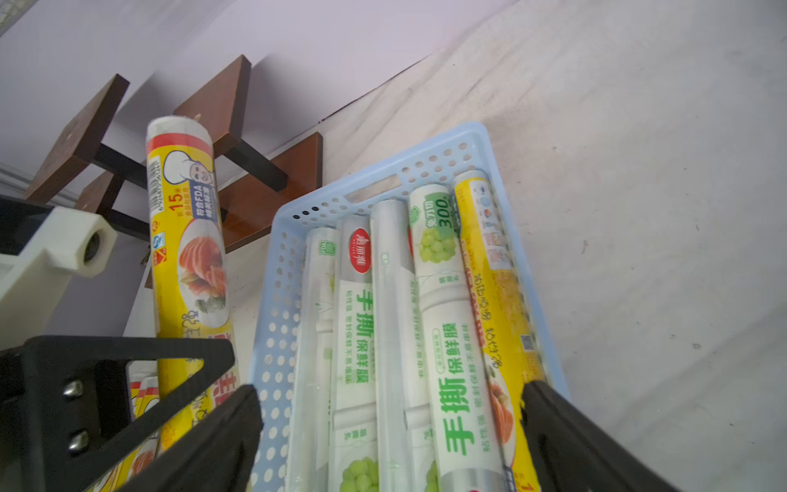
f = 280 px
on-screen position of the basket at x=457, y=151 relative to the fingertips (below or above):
above
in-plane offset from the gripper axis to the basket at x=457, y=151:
right by 6.4 centimeters, up by 4.2 centimeters
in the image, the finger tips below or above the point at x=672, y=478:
above
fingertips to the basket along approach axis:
21.2 centimeters
